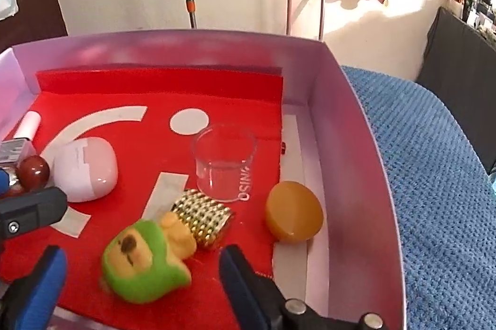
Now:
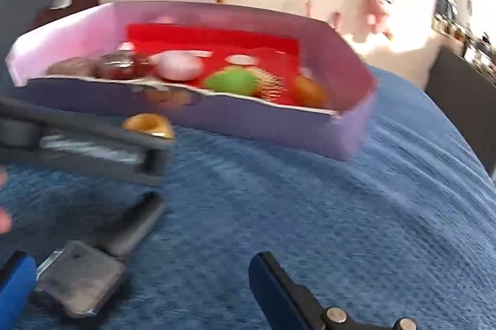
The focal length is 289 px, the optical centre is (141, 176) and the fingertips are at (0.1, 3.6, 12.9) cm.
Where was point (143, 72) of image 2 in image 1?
[39, 184]
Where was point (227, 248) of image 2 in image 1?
out of view
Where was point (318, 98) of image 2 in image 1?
[299, 240]
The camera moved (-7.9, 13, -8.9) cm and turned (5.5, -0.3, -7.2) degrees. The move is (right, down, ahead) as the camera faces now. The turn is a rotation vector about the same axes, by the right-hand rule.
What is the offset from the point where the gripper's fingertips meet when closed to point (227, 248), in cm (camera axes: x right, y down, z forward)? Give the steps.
Match in image 1: out of view, so can't triangulate
Depth by eye ≈ 14.0 cm
Right of the camera ≈ 4.4 cm
Down from the camera ≈ 3.7 cm
Offset = (right, down, depth) - fingertips = (4.4, 3.7, 14.0) - (0.1, 3.6, 12.9) = (4.3, 0.1, 1.1) cm
Between the fingers? maybe
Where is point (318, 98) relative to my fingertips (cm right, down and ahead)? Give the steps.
Match in image 1: (299, 240)
Lens distortion: too large to triangulate
Depth by eye ≈ 22.6 cm
Right of the camera ≈ 16.5 cm
Down from the camera ≈ -7.4 cm
Offset = (right, down, depth) - fingertips = (16.5, -7.4, 22.6) - (0.1, 3.6, 12.9) = (16.4, -11.0, 9.7) cm
Between the fingers? no
